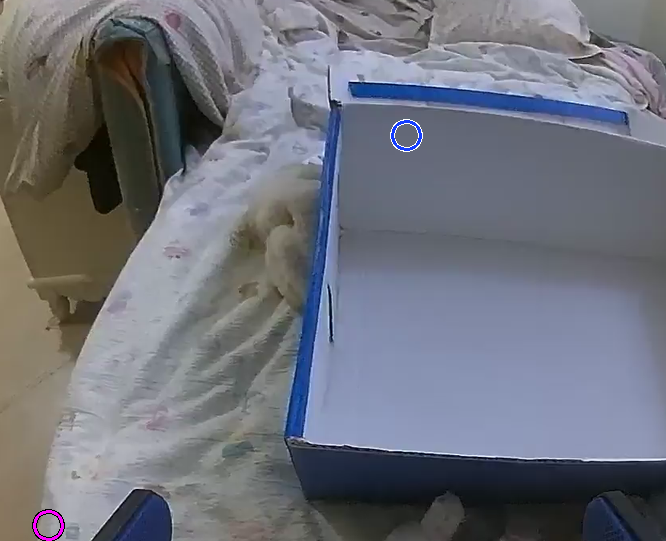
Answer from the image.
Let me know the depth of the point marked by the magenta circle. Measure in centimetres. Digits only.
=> 24.1
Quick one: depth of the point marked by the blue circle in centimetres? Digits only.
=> 32.9
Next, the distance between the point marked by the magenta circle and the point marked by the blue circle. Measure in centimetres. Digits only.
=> 34.7
